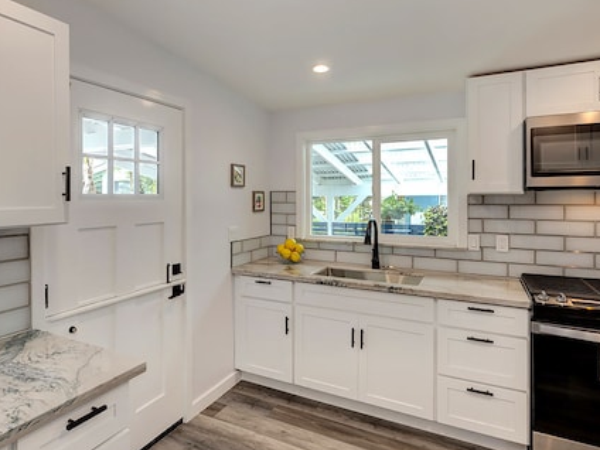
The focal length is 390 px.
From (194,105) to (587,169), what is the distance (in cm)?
231

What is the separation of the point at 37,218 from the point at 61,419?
2.11 ft

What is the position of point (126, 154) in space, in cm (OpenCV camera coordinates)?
(-94, -38, 201)

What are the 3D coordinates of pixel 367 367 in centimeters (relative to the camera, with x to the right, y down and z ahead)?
(42, 92, 271)

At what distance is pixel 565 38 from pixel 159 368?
284 centimetres

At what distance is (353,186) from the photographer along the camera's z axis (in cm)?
338

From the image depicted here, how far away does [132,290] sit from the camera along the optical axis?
2.09 metres

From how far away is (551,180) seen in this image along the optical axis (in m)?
2.42

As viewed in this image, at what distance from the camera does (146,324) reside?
2.21m

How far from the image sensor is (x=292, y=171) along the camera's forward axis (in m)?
3.47

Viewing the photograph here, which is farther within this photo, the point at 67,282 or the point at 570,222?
the point at 570,222

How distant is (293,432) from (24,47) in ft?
8.13

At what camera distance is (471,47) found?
2204mm

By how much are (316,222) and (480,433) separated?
6.00 ft

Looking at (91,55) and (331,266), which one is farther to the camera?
(331,266)

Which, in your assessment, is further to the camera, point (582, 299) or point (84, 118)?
point (582, 299)

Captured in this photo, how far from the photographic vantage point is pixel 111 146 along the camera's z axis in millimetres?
1900

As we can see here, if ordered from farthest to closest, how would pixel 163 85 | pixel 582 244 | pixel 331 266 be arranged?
pixel 331 266 → pixel 582 244 → pixel 163 85

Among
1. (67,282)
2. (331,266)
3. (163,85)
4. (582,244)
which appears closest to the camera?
(67,282)

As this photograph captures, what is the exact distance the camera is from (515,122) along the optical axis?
2.56 metres

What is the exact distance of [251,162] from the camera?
10.5 feet

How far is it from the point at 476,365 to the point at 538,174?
1.16 m

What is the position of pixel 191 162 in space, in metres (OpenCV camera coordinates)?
(-0.70, -0.41, 2.44)
